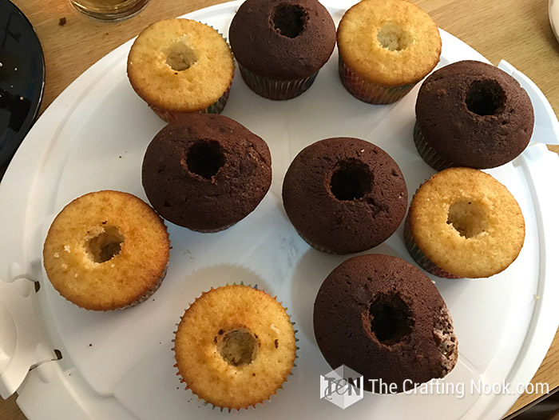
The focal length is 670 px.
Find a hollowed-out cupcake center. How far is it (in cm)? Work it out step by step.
Location: (390, 318)
Edge pixels: (382, 294), (397, 342)
Size in the image = √((397 - 382)² + (342 - 294)²) = 50 px
Actual size ≈ 2.6 cm
Depth = focal length · actual size / size in the image = 670 · 2.6 / 50 = 34.8 cm
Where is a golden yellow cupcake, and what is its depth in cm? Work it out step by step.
Location: (107, 251)
Edge pixels: (45, 264), (168, 237)
Size in the image = √((168 - 45)² + (264 - 237)²) = 126 px
Actual size ≈ 6.8 cm
Depth = focal length · actual size / size in the image = 670 · 6.8 / 126 = 36.2 cm
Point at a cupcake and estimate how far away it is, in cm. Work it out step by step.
Location: (385, 323)
Edge pixels: (324, 282), (452, 368)
Size in the image = √((452 - 324)² + (368 - 282)²) = 154 px
Actual size ≈ 7.9 cm
Depth = focal length · actual size / size in the image = 670 · 7.9 / 154 = 34.4 cm
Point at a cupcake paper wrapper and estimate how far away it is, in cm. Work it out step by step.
Location: (262, 402)
Edge pixels: (198, 398), (291, 318)
Size in the image = √((291 - 198)² + (398 - 318)²) = 123 px
Actual size ≈ 6.3 cm
Depth = focal length · actual size / size in the image = 670 · 6.3 / 123 = 34.3 cm
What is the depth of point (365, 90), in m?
0.42
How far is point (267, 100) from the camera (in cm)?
42.7
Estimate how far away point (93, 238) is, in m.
0.37
